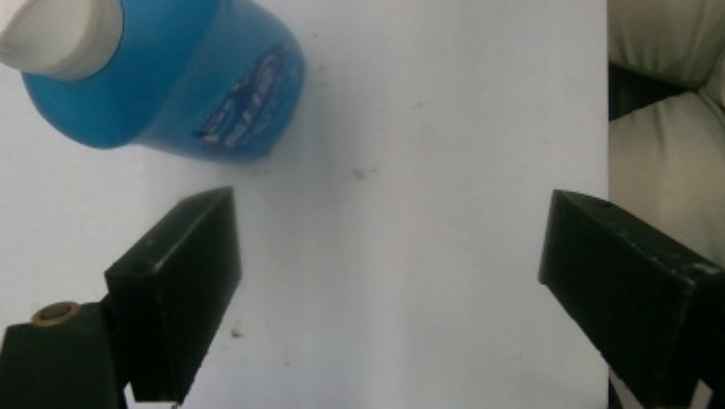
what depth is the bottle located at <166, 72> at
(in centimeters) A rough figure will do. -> approx. 13 cm
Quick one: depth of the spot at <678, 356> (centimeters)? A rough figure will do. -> approx. 7 cm
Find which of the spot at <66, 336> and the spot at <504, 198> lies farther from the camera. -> the spot at <504, 198>
